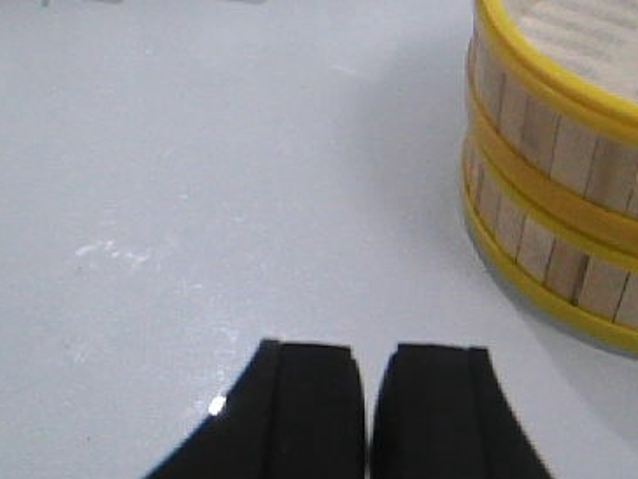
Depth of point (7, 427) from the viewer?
386 mm.
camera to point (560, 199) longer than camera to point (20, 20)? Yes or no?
No.
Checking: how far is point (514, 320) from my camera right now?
411 mm.
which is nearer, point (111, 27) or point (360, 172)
Point (360, 172).
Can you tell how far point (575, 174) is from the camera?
347 mm.
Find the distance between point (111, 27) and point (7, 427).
300 mm.
